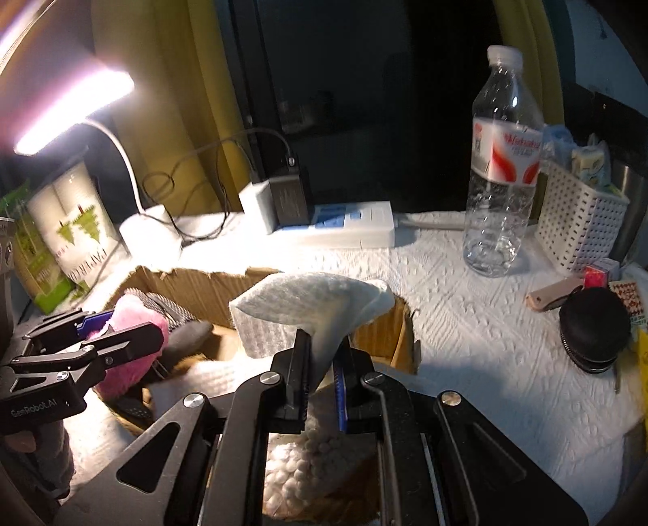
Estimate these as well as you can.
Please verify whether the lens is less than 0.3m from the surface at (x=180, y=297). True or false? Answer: True.
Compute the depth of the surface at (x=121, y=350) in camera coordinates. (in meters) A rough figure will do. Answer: 0.10m.
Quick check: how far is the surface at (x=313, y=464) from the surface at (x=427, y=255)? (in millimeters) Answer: 245mm.
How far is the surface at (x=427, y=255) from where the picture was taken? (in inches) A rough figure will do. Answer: 10in.
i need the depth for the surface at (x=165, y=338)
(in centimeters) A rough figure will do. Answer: 13cm.
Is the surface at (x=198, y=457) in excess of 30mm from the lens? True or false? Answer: True.
